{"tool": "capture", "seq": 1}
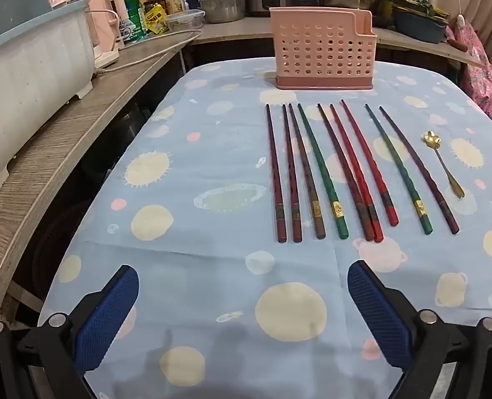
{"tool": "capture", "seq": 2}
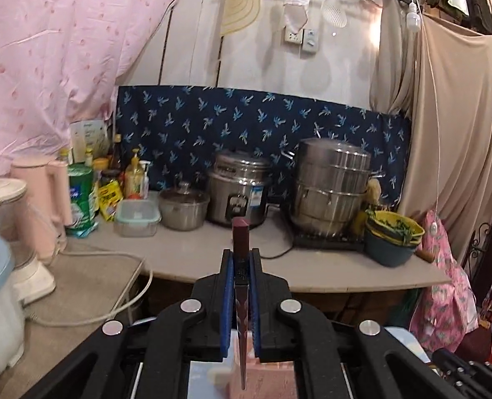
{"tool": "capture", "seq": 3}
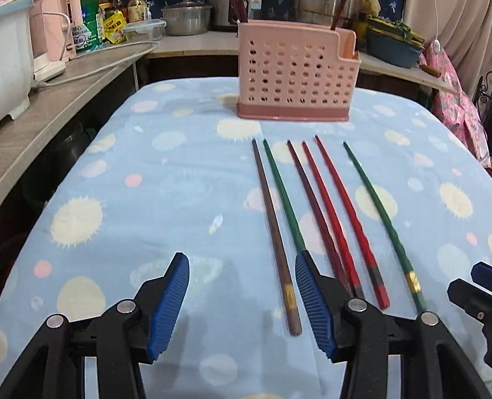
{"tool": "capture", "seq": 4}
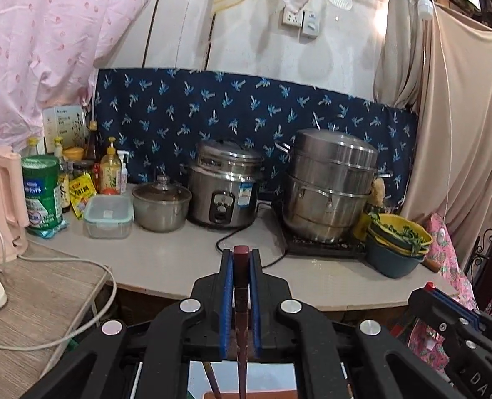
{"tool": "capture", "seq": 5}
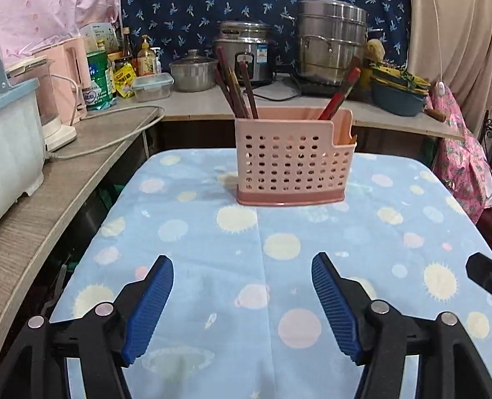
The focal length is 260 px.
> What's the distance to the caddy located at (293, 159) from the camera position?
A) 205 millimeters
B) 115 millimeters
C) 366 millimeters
C)
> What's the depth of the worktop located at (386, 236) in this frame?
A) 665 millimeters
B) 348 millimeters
B)
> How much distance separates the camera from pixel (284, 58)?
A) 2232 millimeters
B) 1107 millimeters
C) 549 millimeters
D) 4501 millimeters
B)
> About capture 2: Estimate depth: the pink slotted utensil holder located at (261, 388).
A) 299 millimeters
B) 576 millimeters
A)
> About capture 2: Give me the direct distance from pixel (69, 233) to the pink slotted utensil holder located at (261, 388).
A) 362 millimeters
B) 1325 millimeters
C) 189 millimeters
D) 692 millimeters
D)
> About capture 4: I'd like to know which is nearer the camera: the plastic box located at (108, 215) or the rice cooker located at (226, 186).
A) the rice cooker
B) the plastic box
B)
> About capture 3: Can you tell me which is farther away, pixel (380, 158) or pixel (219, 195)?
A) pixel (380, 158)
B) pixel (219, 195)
A)
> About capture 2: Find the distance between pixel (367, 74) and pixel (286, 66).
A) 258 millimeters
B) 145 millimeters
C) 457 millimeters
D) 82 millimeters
C)
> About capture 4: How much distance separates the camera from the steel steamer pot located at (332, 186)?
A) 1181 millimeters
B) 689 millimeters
B)
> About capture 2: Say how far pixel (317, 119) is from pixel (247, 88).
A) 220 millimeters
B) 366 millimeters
B)
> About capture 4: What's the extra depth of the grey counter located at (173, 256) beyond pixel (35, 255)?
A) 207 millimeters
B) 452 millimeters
A)
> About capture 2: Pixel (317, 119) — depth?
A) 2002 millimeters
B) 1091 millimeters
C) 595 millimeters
B)
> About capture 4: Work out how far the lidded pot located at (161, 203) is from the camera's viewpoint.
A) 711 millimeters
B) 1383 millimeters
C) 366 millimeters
A)
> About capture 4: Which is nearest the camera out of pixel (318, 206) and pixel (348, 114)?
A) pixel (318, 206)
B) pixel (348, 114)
A)
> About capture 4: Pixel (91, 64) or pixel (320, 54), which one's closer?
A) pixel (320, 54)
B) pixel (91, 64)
B)
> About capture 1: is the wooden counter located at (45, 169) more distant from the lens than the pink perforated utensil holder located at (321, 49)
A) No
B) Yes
A)
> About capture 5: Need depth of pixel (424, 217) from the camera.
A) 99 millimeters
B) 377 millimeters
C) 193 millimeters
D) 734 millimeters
B)
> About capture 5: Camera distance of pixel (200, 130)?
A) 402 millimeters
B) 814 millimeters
B)
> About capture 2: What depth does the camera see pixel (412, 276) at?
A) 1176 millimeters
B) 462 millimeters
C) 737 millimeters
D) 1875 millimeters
C)
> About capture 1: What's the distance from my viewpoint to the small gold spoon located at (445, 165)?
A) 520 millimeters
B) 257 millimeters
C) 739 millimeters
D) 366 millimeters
B)
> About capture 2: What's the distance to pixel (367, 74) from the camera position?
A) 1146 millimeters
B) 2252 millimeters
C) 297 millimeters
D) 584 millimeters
A)
